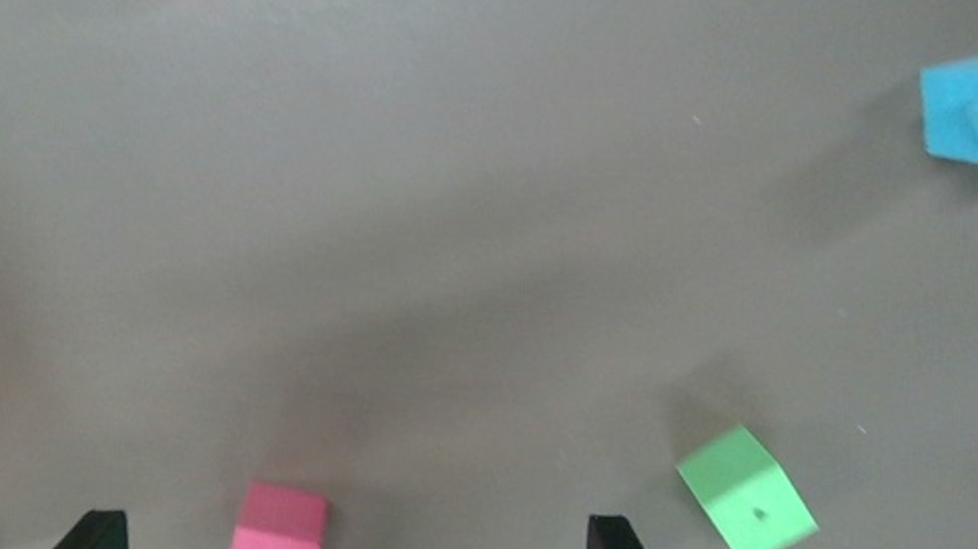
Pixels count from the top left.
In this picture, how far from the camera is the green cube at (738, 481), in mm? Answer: The depth is 544mm.
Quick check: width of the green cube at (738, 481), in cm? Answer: Best guess: 6.1cm.
